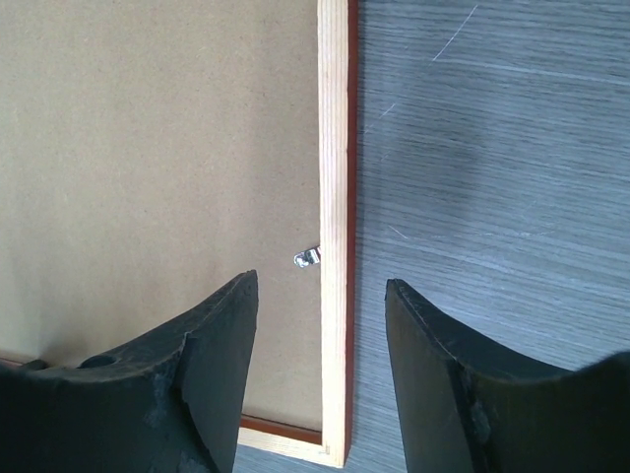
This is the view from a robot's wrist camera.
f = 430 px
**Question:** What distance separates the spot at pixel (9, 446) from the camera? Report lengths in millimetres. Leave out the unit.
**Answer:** 39

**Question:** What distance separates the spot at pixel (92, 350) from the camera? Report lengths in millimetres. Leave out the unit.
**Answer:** 320

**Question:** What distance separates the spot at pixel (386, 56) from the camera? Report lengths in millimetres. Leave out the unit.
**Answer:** 199

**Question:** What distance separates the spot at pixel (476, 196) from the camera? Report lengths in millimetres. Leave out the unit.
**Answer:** 202

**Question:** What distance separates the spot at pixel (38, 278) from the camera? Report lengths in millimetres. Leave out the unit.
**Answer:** 318

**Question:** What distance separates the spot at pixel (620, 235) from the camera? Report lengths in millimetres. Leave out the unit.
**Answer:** 186

